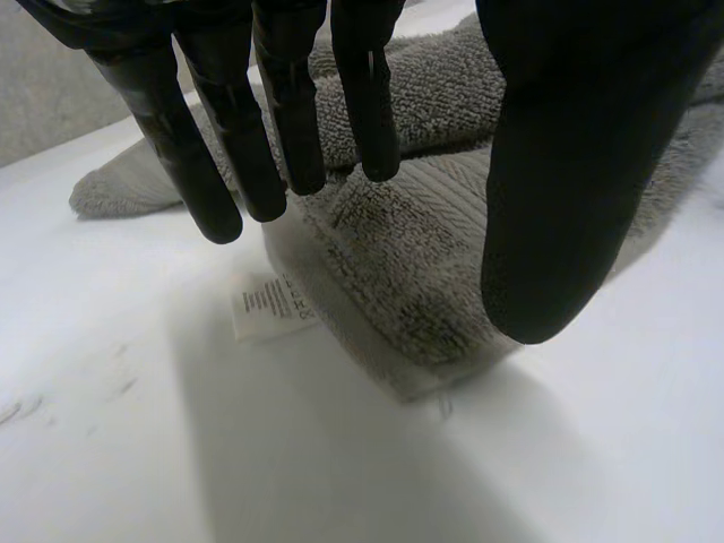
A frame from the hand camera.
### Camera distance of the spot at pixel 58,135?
604 millimetres from the camera.

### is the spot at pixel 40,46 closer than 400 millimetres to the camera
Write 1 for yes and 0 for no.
0

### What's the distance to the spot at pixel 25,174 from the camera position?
523 millimetres.

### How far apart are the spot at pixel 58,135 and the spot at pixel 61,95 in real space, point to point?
It's about 53 millimetres.

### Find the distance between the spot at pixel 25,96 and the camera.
Estimated at 572 millimetres.

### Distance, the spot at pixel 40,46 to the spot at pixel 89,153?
Approximately 168 millimetres.

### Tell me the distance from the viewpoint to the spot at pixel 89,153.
The spot at pixel 89,153 sits about 527 millimetres away.

